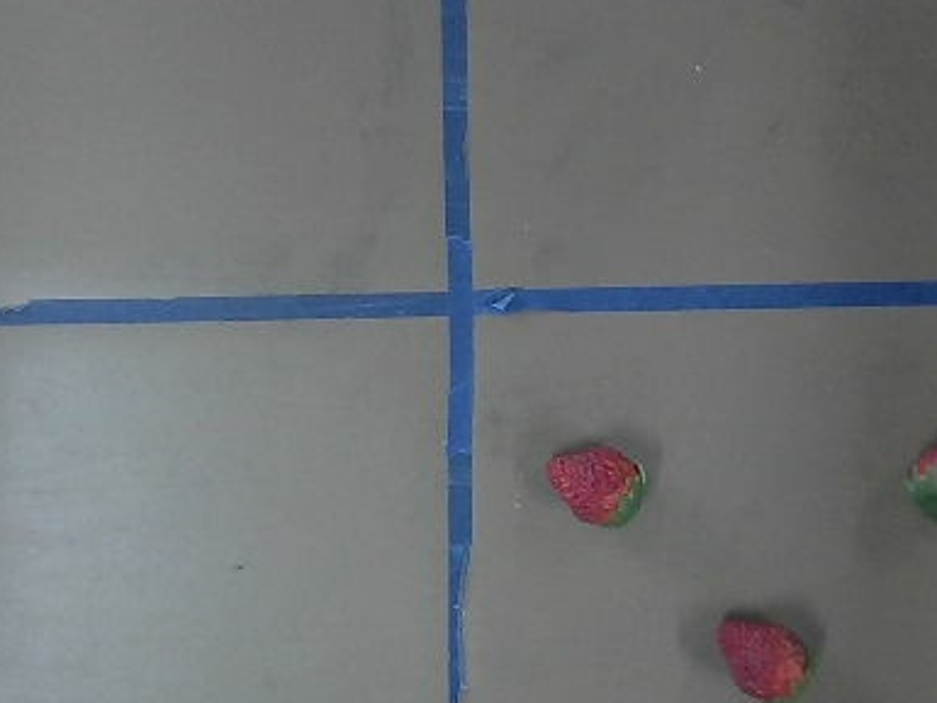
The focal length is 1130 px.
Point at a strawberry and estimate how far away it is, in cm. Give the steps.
Pixel: (599, 482)
Edge pixels: (569, 452), (631, 514)
Span in the image = √((631 − 569)² + (514 − 452)²) = 88 px
True span ≈ 3.4 cm
Distance from the camera = focal length × true span ÷ span in the image = 1130 × 3.4 ÷ 88 = 43.7 cm
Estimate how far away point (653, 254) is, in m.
0.448
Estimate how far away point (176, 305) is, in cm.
45.2
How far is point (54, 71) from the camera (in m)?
0.438
